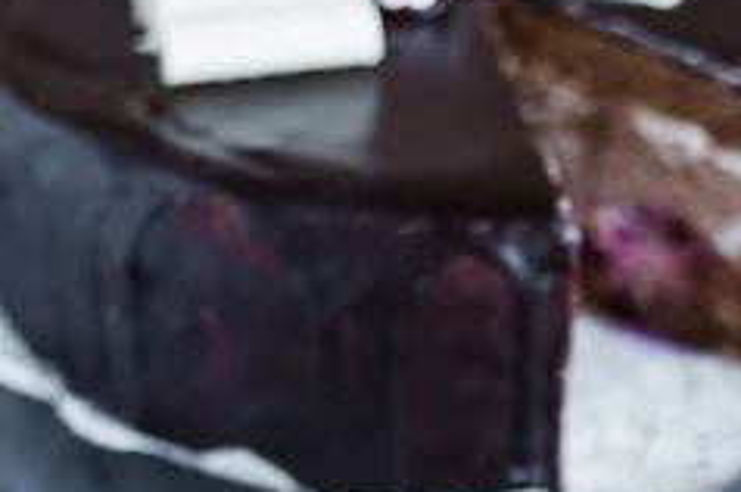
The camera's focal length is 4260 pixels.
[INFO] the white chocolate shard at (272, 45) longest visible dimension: 5 centimetres.
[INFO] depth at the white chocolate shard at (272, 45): 89 centimetres.
